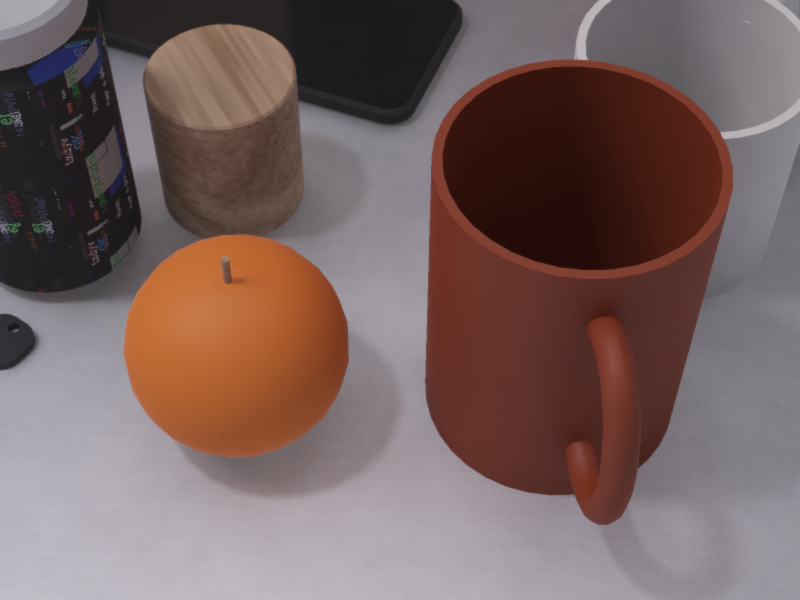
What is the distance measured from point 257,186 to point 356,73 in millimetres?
87

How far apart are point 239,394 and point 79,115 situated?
105mm

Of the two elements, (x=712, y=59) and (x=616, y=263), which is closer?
(x=616, y=263)

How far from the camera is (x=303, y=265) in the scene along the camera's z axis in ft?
1.465

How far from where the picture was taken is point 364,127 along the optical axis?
56.3 centimetres

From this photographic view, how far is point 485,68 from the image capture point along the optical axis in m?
0.584

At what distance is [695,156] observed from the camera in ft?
1.377

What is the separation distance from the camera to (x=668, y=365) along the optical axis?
0.425 metres

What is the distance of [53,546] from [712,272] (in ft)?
0.783

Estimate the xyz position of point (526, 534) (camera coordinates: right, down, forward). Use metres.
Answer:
(0.040, 0.074, 0.453)

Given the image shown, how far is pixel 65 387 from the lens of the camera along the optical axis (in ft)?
1.597

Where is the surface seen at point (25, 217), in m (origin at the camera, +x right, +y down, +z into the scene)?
(-0.123, -0.027, 0.473)

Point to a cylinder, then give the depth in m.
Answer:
(226, 130), 0.481 m

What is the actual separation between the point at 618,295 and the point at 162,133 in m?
0.188

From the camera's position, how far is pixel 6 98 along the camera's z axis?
16.98 inches

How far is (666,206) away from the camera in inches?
17.58

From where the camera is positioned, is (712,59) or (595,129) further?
(712,59)

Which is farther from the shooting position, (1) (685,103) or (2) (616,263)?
(2) (616,263)
